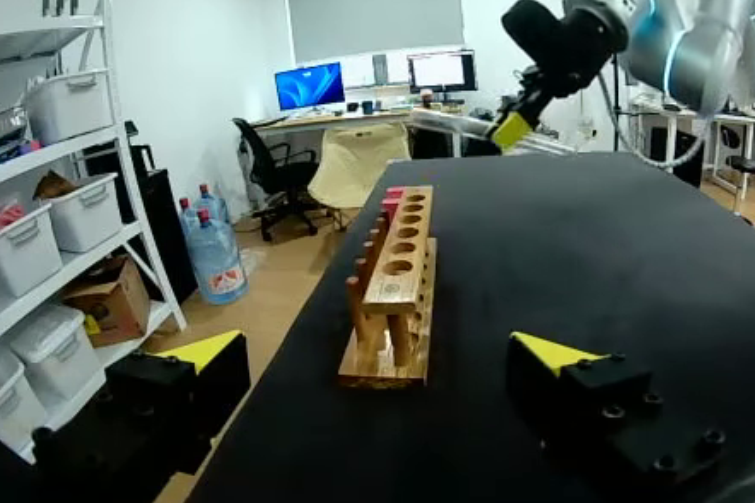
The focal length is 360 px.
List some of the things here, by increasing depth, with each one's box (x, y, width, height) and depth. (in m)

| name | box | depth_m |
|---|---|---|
| wooden test tube rack | [338, 186, 99, 202] | 0.238 |
| white plastic storage bin | [48, 173, 73, 80] | 1.010 |
| white metal shelf | [94, 301, 77, 67] | 1.056 |
| cardboard box | [61, 255, 89, 92] | 1.096 |
| beige chair | [307, 123, 103, 98] | 2.059 |
| black office chair | [232, 118, 86, 123] | 2.246 |
| computer monitor | [408, 51, 69, 41] | 2.743 |
| computer monitor | [275, 62, 70, 47] | 2.828 |

